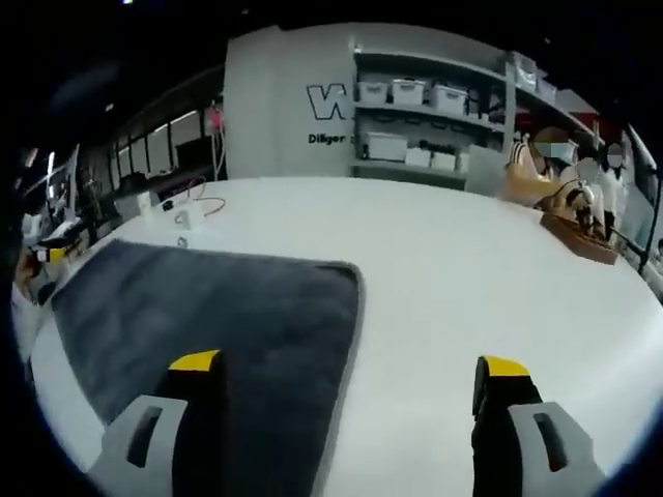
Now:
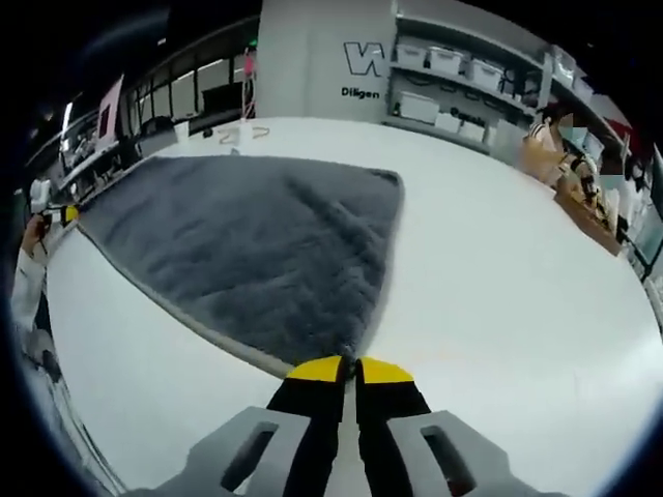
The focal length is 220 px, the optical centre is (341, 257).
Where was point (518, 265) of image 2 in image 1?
out of view
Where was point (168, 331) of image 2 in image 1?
out of view
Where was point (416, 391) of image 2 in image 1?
on the gripper
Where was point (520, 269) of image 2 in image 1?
out of view
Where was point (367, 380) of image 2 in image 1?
on the gripper
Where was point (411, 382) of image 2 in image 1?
on the gripper
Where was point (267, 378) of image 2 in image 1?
out of view
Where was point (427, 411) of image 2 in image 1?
on the gripper
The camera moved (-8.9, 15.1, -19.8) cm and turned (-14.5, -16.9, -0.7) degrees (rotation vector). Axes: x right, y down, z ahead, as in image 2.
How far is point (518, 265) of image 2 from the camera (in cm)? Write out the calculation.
In image 1: out of view, so can't triangulate
Estimated depth ≈ 21.2 cm
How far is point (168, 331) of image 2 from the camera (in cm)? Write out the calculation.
In image 1: out of view, so can't triangulate
Estimated depth ≈ 12.1 cm
